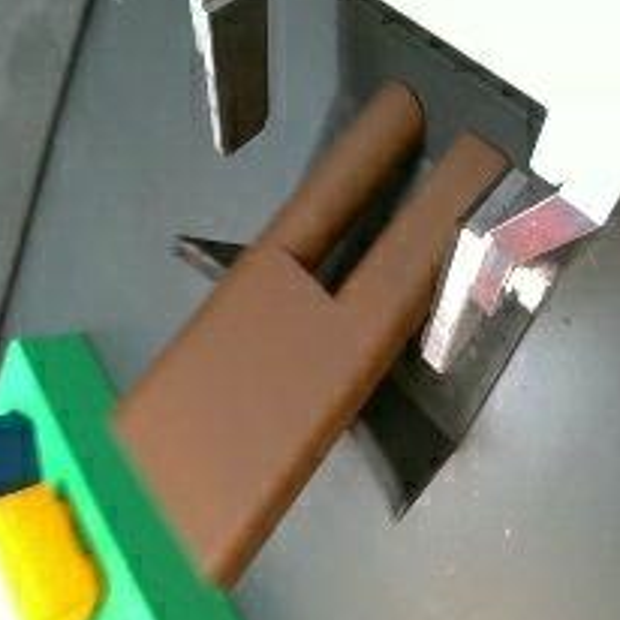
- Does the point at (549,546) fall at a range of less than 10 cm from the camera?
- no
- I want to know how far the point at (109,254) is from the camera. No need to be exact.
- 33 cm
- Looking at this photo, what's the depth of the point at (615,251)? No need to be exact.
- 18 cm
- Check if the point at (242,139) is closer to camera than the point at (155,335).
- yes
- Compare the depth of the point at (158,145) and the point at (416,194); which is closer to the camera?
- the point at (416,194)
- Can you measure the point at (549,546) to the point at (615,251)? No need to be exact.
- 9 cm
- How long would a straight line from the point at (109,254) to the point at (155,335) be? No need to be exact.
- 6 cm
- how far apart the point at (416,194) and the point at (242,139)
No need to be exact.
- 7 cm
